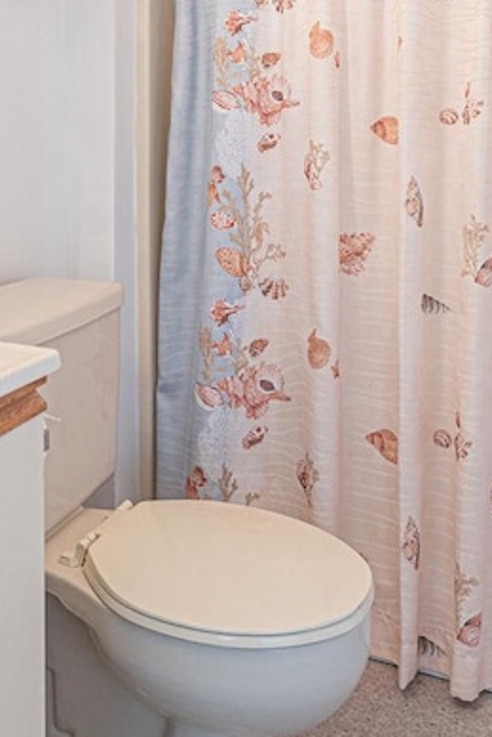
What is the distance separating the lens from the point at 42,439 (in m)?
1.00

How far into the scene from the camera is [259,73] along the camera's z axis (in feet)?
6.27

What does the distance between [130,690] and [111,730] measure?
0.17m

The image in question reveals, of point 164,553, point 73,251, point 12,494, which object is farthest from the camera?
point 73,251

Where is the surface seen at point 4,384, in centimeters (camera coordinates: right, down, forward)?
(-24, 1, 89)

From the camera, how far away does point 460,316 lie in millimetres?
1900

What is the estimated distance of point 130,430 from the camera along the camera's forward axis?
81.7 inches

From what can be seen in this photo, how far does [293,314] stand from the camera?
2.02 metres

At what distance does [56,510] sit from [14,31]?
0.89 metres

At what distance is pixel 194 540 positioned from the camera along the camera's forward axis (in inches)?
62.3

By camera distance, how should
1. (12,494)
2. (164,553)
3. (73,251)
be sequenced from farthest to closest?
(73,251), (164,553), (12,494)

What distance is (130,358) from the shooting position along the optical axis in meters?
2.04

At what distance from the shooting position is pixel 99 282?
183 centimetres

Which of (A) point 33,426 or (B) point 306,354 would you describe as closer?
(A) point 33,426

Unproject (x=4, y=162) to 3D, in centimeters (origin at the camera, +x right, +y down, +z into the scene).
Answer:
(-46, -39, 167)

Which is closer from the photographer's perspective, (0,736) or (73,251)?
(0,736)

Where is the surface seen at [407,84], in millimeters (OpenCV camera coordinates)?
(326, -571, 1808)

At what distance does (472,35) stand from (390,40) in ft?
0.52

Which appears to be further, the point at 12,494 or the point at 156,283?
the point at 156,283

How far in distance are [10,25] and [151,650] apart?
111cm

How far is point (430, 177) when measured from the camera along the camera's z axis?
1883mm

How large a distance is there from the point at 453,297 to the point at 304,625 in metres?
0.82

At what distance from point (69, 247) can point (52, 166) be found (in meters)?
0.18
